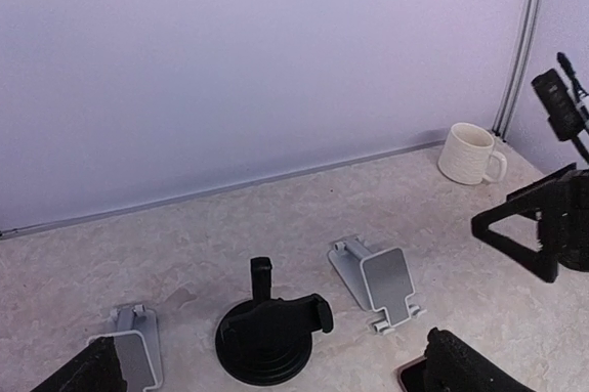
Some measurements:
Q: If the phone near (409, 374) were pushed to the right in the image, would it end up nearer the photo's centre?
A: No
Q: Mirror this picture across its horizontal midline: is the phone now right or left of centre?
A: Right
